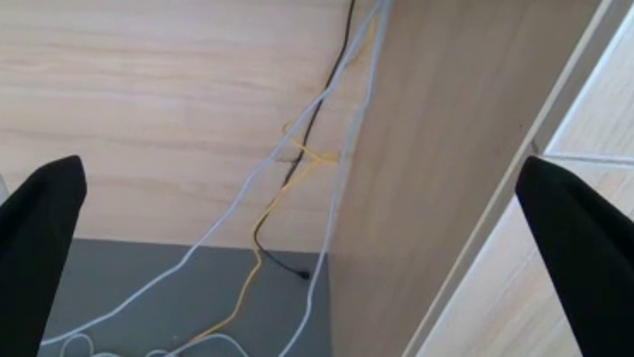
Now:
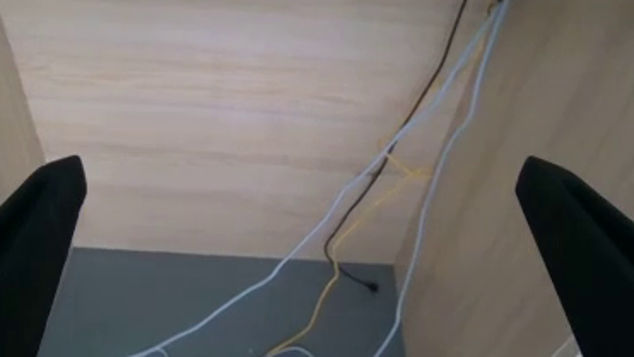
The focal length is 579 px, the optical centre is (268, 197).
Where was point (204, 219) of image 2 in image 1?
[133, 206]
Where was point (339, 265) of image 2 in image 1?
[264, 253]
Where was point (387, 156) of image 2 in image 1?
[300, 142]
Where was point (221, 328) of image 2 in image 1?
[147, 315]
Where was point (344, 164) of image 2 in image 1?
[264, 151]
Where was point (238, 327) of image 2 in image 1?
[165, 313]
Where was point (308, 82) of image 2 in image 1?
[216, 67]
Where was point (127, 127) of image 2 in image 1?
[43, 112]
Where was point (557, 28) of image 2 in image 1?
[429, 8]
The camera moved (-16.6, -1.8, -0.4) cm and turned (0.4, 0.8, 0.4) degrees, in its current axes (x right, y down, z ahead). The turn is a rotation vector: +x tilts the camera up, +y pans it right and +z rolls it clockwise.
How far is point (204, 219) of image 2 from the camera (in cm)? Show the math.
In image 1: (133, 206)
Lens distortion: small
Without the rotation = (133, 206) rotated by (-0.4, -0.8, -0.4) degrees = (125, 211)
Parallax in x = 125 - 204 = -79 px
Pixels from centre = 125 - 268 = -143 px
Depth = (focal length × move right - pixels from centre × move ahead) / parallax = (579 × (-16.6) - (-143) × (-0.4)) / (-79) = (-9611.4 - 57.2) / (-79) = -9668.6 / (-79) = 122.4 cm
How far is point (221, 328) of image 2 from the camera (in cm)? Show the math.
In image 1: (147, 315)
Lens distortion: small
Without the rotation = (147, 315) rotated by (-0.4, -0.8, -0.4) degrees = (139, 320)
Parallax in x = 139 - 221 = -82 px
Pixels from centre = 139 - 268 = -129 px
Depth = (focal length × move right - pixels from centre × move ahead) / parallax = (579 × (-16.6) - (-129) × (-0.4)) / (-82) = (-9611.4 - 51.6) / (-82) = -9663 / (-82) = 117.8 cm
